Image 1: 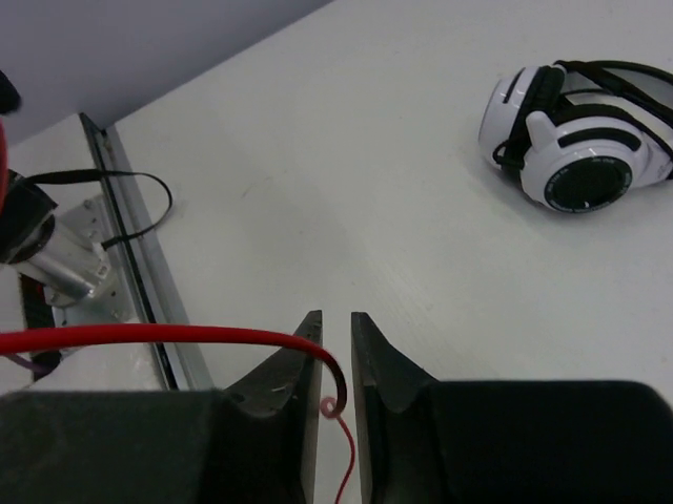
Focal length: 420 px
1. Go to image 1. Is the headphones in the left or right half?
Right.
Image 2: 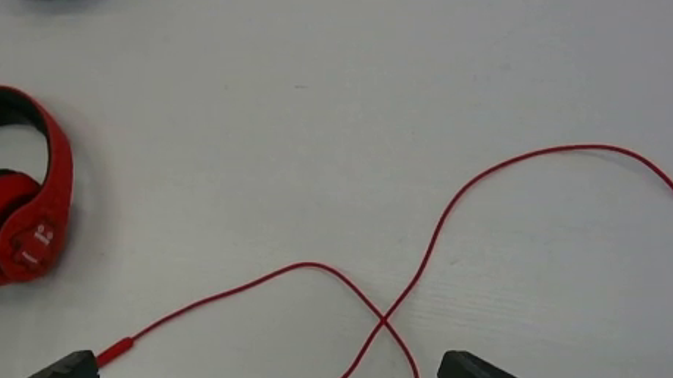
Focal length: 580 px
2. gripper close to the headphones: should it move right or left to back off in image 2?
Right.
